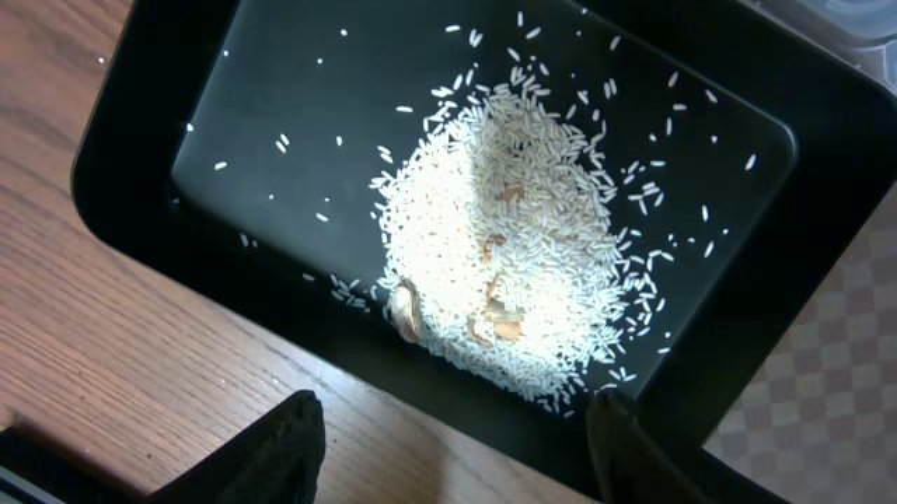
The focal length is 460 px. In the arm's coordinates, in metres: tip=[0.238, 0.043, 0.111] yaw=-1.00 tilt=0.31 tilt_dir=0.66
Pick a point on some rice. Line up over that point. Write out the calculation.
Rice: pixel (505, 238)
Going straight down, the gripper lands at: (457, 288)
Gap right in the image ≈ 0.021 m
Gap up in the image ≈ 0.024 m
Image right, in the arm's axes = (cos(yaw), sin(yaw)) = (cos(-1.00), sin(-1.00)) = (0.540, -0.841)
Image up, in the arm's axes = (-sin(yaw), cos(yaw)) = (0.841, 0.540)
Move = gap right · image right + gap up · image up = 0.021 · (0.540, -0.841) + 0.024 · (0.841, 0.540) = (0.032, -0.005) m
New position = tip + move = (0.238, 0.043) + (0.032, -0.005) = (0.270, 0.038) m
Distance to move = √(0.032² + (-0.005)²) = 0.032 m
Already lined up (within 0.02 m)? 0.032 ≥ 0.02, so no
